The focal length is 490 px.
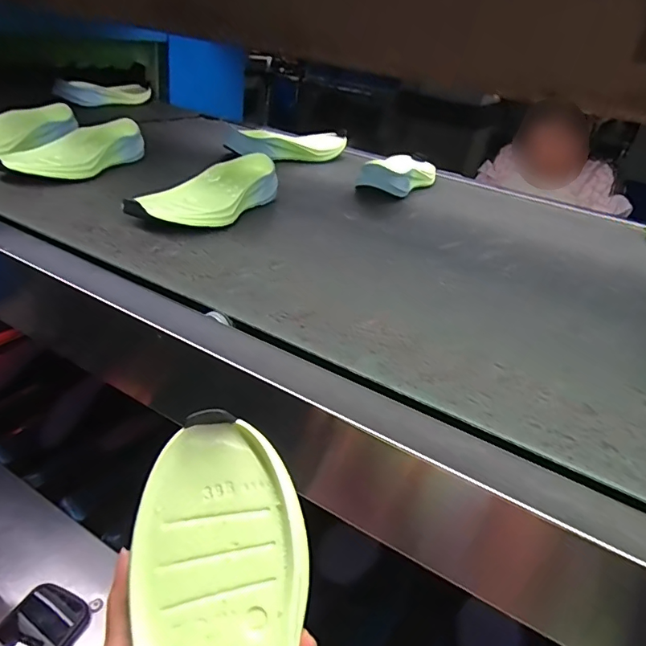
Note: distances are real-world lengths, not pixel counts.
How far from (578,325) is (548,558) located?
12.44 inches

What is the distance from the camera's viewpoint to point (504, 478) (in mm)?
297

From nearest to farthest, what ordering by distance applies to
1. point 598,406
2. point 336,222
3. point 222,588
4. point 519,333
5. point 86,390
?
1. point 222,588
2. point 598,406
3. point 519,333
4. point 336,222
5. point 86,390

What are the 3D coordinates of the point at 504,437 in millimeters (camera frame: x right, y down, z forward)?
(128, 81, 349)

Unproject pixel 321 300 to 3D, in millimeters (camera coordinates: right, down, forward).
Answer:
(-1, -21, 475)

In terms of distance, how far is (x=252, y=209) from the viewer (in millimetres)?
685

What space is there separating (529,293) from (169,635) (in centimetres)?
49.1

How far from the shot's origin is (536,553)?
637 mm

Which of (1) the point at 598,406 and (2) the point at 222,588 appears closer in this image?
(2) the point at 222,588

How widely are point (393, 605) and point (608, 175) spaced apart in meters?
1.248

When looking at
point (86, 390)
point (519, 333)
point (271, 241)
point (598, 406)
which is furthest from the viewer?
point (86, 390)

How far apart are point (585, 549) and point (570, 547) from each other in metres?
0.017

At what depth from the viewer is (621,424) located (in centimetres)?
37.7

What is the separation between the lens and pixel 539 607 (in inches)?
24.55

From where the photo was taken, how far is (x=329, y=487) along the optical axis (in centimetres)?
68.2

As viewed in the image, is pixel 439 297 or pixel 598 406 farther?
pixel 439 297

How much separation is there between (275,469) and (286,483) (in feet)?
0.036

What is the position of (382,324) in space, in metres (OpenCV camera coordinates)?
(0.055, 0.001, 0.459)

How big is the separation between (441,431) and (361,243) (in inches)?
13.07

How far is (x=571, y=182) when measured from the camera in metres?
1.376

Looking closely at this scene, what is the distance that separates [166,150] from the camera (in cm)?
97.9

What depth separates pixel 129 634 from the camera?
276mm

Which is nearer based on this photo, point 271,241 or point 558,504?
point 558,504
